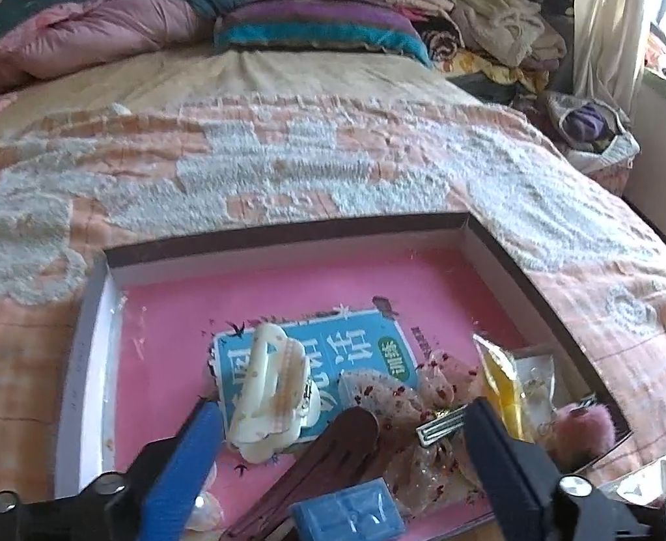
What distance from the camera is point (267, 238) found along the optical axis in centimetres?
29.6

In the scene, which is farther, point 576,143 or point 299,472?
point 576,143

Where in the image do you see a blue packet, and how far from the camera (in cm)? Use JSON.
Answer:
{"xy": [347, 519], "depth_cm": 14.4}

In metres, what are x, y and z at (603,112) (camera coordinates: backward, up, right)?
(-1.251, 0.662, 1.069)

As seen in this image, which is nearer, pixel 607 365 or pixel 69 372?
pixel 69 372

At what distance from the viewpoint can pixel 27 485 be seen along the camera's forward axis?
0.153 metres

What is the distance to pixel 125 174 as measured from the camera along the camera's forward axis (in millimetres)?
399

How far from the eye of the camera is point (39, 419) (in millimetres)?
186

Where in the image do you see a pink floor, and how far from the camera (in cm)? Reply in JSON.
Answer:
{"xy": [158, 346], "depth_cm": 24.3}

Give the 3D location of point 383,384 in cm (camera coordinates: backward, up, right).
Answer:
(-21.4, -6.2, 2.8)

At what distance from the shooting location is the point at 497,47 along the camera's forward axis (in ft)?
4.488

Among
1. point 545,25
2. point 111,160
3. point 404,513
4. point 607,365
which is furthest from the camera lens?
point 545,25

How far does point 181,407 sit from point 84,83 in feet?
3.169

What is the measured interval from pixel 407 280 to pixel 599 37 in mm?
1798

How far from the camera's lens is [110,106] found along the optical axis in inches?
21.11

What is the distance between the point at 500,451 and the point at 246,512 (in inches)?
5.33

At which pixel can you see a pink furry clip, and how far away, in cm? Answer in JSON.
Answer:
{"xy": [584, 427], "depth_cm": 17.0}

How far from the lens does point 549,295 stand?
0.313 m

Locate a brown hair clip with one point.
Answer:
[305,493]

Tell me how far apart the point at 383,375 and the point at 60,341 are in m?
0.220

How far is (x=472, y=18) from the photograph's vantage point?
1.355 m
